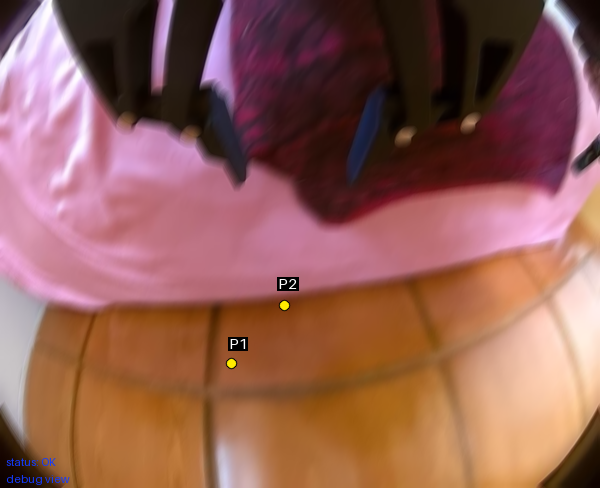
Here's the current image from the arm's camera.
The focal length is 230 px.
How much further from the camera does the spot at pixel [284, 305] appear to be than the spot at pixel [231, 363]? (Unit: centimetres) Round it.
8
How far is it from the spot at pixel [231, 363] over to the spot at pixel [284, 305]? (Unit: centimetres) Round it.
16
